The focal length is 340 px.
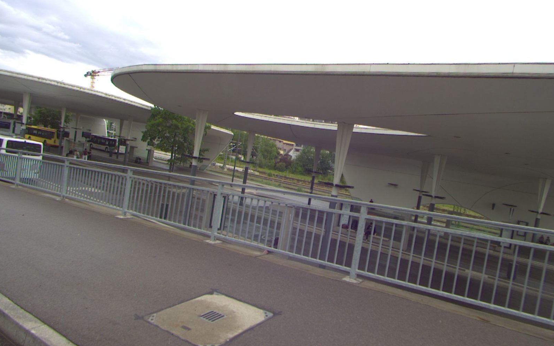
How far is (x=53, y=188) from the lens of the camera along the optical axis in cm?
895

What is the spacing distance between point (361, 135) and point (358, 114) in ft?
37.2

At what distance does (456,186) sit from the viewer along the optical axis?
40.1 meters

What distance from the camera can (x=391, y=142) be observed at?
23139mm

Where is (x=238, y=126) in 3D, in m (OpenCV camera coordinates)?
(-3.21, -3.72, 29.33)

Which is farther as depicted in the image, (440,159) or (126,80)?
(440,159)

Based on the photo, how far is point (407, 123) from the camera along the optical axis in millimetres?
12547

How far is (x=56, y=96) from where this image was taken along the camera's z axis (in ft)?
101

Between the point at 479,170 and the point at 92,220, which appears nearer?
the point at 92,220

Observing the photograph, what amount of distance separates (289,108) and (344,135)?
290 centimetres

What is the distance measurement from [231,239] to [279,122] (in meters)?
10.9

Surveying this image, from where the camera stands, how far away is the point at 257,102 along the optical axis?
1477 centimetres

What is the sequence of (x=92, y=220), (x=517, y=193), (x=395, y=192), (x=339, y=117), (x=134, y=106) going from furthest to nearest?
(x=395, y=192), (x=517, y=193), (x=134, y=106), (x=339, y=117), (x=92, y=220)

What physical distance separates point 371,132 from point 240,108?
10.1 m

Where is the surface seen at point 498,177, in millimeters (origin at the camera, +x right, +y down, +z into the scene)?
(24361, 466, 36593)

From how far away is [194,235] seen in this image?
1888 cm

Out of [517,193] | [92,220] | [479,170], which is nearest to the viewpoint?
[92,220]

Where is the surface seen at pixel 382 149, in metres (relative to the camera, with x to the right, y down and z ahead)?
(8.00, -1.73, 25.64)

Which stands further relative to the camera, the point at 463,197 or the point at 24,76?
the point at 463,197

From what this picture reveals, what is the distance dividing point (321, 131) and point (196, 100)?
1112cm

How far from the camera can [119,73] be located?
17493 mm

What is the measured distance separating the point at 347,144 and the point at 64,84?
2513 centimetres

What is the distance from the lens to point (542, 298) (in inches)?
676
